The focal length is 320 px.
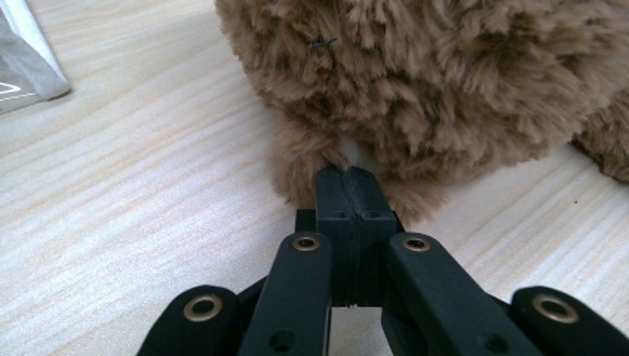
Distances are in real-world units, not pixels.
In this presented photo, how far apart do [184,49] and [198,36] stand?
0.012 metres

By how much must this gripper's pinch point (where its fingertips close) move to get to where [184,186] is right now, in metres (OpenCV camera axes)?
(-0.057, -0.005, 0.004)

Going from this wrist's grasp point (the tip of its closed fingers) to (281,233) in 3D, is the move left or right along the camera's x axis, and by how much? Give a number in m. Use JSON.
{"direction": "left", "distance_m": 0.021}

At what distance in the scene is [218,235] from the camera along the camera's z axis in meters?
0.109

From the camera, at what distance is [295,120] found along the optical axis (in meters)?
0.095

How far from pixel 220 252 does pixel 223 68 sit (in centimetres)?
8.9

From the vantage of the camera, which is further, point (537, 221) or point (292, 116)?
point (537, 221)

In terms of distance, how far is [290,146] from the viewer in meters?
0.095

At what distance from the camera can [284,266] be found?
0.208 feet

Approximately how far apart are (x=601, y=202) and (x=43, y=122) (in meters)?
0.223

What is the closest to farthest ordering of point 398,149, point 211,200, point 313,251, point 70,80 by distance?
point 313,251 < point 398,149 < point 211,200 < point 70,80

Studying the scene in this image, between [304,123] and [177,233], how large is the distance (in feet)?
0.187

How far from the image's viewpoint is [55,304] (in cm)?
9.5

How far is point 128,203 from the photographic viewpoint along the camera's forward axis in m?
0.113

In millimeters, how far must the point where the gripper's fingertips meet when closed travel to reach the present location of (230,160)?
45

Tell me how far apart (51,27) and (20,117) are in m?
0.060

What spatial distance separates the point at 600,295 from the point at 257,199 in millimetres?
120

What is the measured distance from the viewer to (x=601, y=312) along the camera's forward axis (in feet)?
0.337

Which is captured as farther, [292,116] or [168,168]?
[168,168]

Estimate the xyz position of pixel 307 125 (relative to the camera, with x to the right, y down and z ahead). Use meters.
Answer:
(-0.002, -0.016, 0.095)

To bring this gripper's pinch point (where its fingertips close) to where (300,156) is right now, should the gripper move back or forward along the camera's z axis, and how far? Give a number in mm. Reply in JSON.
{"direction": "back", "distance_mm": 18}

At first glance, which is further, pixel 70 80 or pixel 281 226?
pixel 70 80

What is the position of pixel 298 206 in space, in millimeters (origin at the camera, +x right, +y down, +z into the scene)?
(-5, 9, 102)

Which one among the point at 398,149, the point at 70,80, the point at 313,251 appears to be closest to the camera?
the point at 313,251

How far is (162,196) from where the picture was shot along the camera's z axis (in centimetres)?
11.5

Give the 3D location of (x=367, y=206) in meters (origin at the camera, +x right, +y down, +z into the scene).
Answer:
(0.013, 0.007, 0.080)

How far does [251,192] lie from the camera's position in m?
0.118
